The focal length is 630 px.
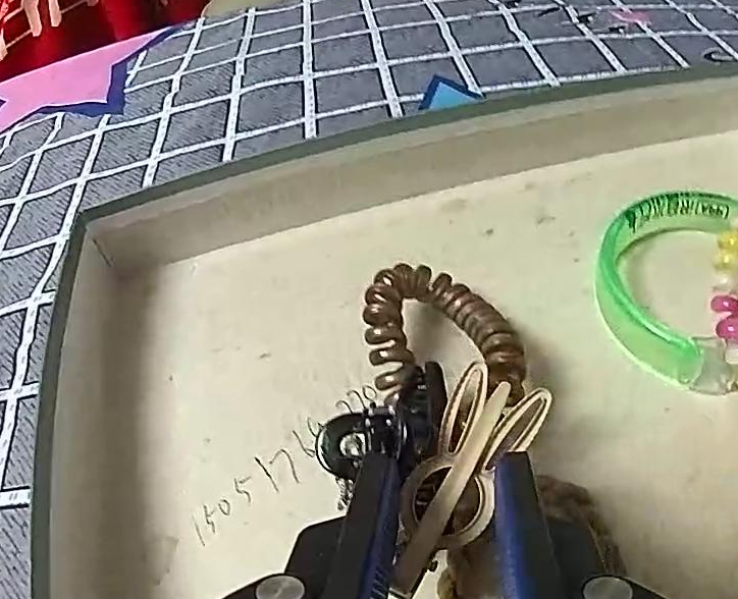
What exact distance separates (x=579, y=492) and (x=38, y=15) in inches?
33.59

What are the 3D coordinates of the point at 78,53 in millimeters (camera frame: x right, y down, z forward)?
(-396, -325, 734)

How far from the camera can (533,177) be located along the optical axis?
22.9cm

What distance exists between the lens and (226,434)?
0.568ft

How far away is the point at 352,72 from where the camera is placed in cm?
31.4

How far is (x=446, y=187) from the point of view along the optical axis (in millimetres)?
230

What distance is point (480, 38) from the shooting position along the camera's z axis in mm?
322

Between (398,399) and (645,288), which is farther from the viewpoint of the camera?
(645,288)

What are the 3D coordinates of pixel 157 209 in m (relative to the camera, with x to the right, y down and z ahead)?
(-0.075, -0.032, 0.212)

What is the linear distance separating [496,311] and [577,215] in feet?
0.18

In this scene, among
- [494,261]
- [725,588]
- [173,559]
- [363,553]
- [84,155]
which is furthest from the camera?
[84,155]

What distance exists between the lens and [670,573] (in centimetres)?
12.6

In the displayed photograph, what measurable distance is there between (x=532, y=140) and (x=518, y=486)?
158 mm

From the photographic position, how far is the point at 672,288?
183 millimetres

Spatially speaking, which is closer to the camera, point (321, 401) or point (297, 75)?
point (321, 401)

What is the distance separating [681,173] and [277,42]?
249 millimetres

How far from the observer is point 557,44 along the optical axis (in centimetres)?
31.0

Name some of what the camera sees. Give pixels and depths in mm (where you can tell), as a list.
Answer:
- beige bunny-eared loop hair clip (478, 451): 128 mm
- brown coiled hair tie (432, 319)
